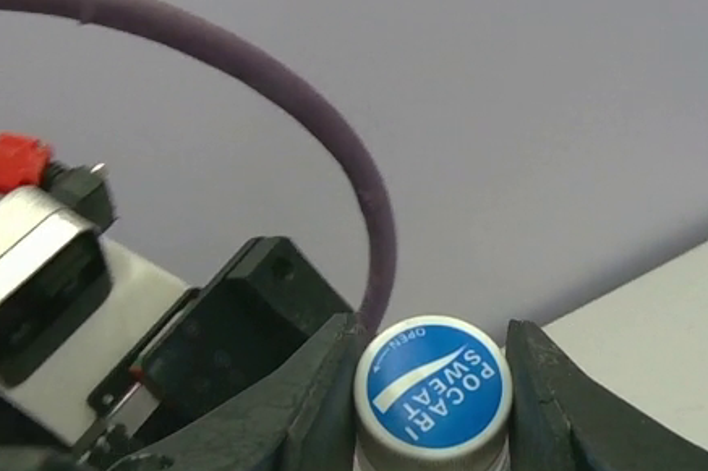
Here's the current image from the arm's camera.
Do you know how wide the blue label at x=435, y=384 is (centimeters)? Tell me briefly.
About 2.4 cm, judging by the image.
